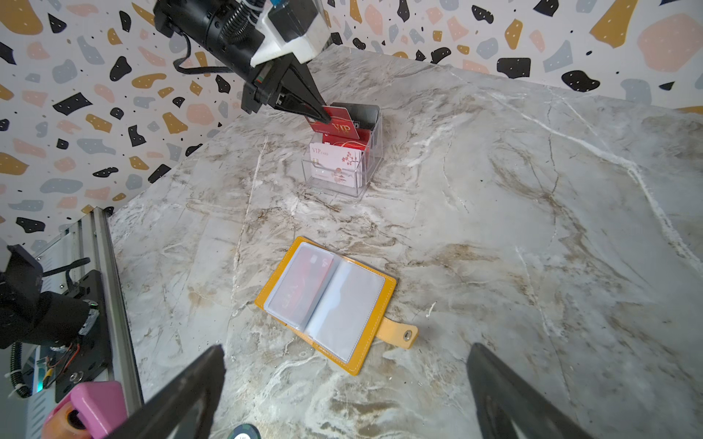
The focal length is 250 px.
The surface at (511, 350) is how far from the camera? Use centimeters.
22.9cm
